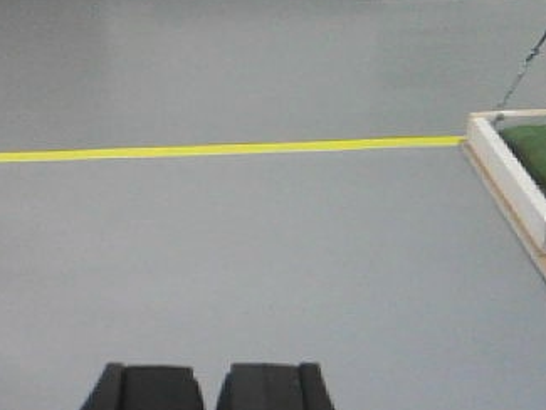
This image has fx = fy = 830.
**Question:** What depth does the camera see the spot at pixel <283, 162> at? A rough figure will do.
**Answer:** It's roughly 2.1m from the lens.

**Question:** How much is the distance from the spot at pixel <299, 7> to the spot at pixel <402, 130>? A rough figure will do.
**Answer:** I'd say 1.1m.

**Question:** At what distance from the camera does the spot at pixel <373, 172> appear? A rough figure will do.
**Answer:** Roughly 2.1m from the viewpoint.

